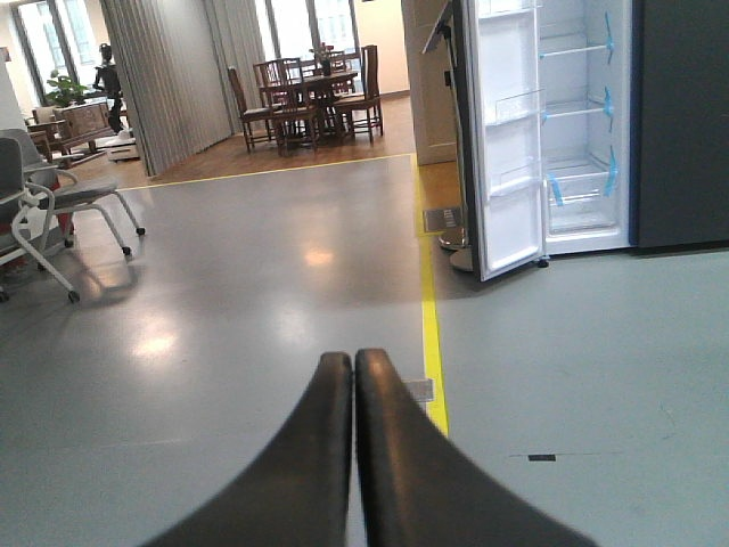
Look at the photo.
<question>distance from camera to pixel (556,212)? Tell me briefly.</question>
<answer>Roughly 8.1 ft.</answer>
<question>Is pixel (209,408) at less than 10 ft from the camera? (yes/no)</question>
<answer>yes</answer>
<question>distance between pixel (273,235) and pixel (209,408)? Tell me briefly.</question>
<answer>Straight line: 6.0 ft.</answer>
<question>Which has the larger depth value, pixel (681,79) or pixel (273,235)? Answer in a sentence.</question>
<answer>The more distant is pixel (273,235).</answer>
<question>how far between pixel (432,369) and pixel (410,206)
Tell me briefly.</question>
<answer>Approximately 6.4 ft.</answer>
